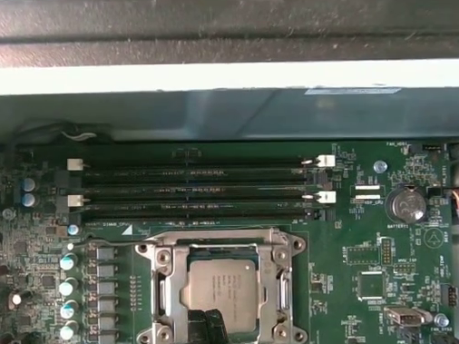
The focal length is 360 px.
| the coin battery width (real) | 2.3 centimetres |
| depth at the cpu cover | 21.1 centimetres |
